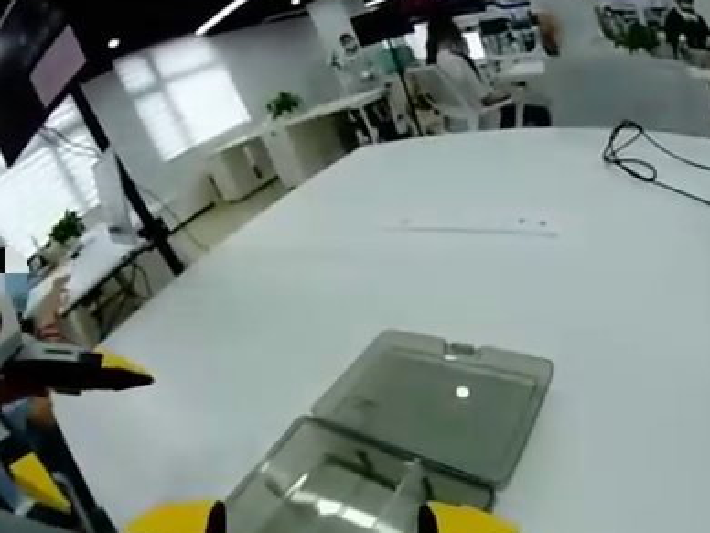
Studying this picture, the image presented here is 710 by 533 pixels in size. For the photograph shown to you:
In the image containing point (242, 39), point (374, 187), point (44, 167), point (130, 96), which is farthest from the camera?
point (242, 39)

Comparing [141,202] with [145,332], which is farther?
[141,202]

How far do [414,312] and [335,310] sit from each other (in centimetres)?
10.5

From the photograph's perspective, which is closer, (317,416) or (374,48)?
(317,416)

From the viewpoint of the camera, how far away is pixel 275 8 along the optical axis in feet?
17.166

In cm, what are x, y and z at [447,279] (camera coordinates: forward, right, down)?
(45.8, 11.1, 1.3)

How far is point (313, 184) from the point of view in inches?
42.51

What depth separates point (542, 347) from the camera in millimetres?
316

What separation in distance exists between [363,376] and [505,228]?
32.4 cm

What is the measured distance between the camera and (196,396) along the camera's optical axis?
0.413 meters

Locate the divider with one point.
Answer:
(403, 499)

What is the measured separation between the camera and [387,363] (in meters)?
0.329

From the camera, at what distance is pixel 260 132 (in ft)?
13.028

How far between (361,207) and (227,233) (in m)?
3.223

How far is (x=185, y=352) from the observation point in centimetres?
51.2

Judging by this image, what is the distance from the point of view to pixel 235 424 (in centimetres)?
35.5

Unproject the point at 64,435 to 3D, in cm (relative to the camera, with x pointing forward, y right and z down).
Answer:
(43.1, -44.7, 24.2)

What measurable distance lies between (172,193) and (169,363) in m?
4.878
